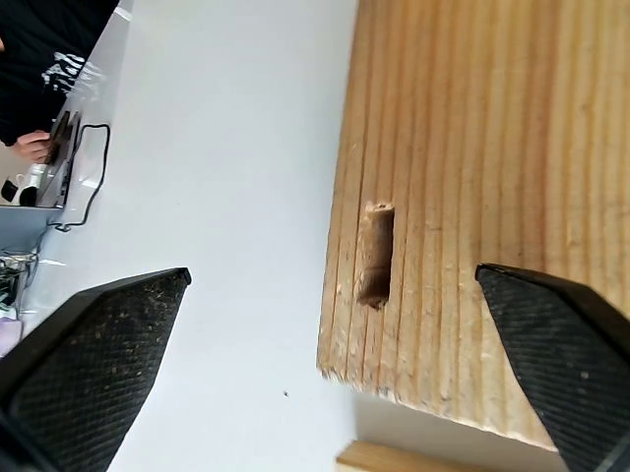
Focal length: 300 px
**Question:** What depth would a depth sensor at the camera report for pixel (285, 329) (millimeters)?
**Answer:** 163 mm

**Question:** So how far away from us is pixel (571, 440) in this picture (millimeters)?
**Answer:** 61 mm

**Question:** What distance separates pixel (443, 16) from the camera (millimeters)?
**Answer:** 113 mm

**Question:** From where this photo was taken, how far away is pixel (392, 244) (millimeters)?
**Answer:** 121 mm

**Question:** Is distance camera to pixel (601, 273) smaller than 40 mm? Write 1 for yes and 0 for no.
**Answer:** 0

**Question:** What distance is pixel (502, 46) from the camera at (millimeters)?
**Answer:** 100 mm

**Question:** What is the distance between the camera and pixel (157, 344) (millimeters)?
**Answer:** 80 mm

